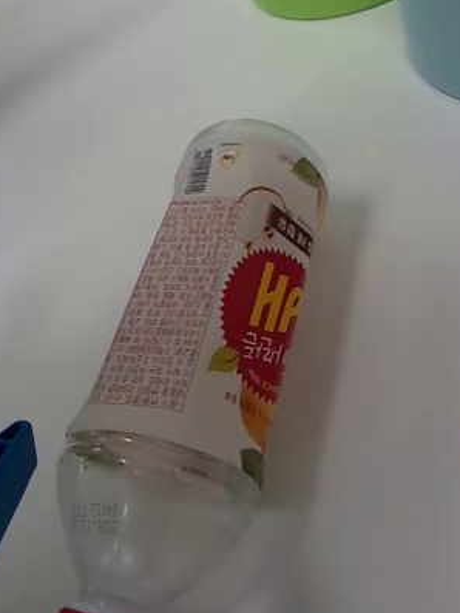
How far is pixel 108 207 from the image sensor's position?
359 millimetres

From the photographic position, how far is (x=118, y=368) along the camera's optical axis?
0.203 metres

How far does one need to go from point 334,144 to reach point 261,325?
15.0cm

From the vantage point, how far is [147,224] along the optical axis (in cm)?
33.8

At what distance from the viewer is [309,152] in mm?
254

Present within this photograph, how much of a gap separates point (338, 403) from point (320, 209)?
8.0cm

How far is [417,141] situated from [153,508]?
0.221m

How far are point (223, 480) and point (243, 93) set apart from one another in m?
0.265

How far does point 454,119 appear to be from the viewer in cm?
30.1

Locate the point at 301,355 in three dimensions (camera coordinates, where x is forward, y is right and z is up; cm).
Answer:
(25.8, 3.0, -2.0)

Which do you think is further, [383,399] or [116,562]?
[383,399]

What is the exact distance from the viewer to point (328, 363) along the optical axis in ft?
0.825

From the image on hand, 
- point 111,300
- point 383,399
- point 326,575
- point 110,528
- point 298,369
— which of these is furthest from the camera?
point 111,300

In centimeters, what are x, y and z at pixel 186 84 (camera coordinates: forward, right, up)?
(40.6, -3.0, 15.2)

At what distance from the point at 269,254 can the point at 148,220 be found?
132 millimetres

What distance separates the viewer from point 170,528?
0.182 meters

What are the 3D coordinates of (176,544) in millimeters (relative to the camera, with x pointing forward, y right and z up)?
(183, -15, -69)

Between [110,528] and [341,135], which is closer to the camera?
[110,528]

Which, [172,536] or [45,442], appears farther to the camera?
[45,442]

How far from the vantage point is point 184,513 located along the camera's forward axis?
18.4cm

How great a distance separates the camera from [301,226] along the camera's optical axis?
242mm

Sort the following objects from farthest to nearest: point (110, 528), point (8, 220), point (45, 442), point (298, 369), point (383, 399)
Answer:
point (8, 220), point (45, 442), point (298, 369), point (383, 399), point (110, 528)

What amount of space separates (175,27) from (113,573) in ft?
1.320
